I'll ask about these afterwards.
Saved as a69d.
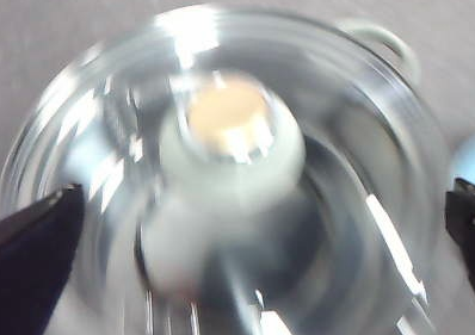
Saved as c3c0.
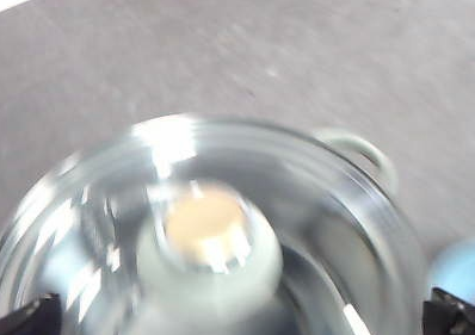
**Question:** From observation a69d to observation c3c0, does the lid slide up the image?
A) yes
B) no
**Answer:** B

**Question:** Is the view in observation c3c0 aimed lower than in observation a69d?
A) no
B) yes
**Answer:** A

